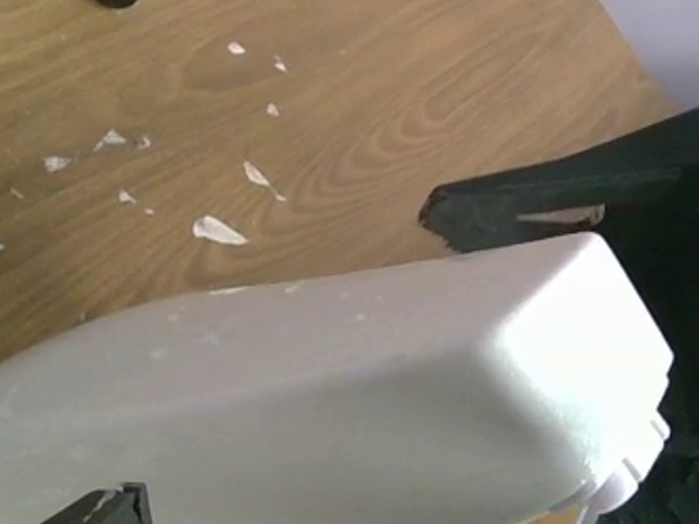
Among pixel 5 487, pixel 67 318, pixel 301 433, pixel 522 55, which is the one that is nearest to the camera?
pixel 301 433

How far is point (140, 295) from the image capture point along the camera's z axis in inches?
11.67

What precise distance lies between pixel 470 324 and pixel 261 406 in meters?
0.038

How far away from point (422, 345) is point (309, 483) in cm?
3.1

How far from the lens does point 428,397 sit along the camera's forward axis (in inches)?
4.31

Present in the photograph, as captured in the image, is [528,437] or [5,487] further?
[5,487]

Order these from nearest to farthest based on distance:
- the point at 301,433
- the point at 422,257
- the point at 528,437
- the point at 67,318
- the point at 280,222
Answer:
the point at 528,437
the point at 301,433
the point at 67,318
the point at 280,222
the point at 422,257

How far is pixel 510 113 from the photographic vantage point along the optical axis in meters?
0.476

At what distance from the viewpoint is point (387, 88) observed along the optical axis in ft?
1.366

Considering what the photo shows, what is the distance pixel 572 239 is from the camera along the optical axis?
0.124 m

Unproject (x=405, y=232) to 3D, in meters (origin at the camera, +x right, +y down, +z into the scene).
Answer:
(0.027, -0.014, 0.386)

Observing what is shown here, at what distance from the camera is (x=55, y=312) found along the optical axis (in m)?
0.277

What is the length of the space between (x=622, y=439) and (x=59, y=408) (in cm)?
11.5

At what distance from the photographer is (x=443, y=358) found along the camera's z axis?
0.353ft

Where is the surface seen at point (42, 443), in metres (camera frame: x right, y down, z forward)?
(-0.060, 0.036, 0.170)

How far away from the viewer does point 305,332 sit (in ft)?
0.458

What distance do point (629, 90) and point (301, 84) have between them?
0.304 m

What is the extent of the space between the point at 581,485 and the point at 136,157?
24.7cm

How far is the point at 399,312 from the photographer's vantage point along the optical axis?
12.7 cm

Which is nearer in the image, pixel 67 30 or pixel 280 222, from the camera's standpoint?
pixel 67 30

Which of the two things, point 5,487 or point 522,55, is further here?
point 522,55

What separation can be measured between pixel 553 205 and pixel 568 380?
9.8 centimetres

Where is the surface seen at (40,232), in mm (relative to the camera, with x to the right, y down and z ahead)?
(-101, -10, 284)
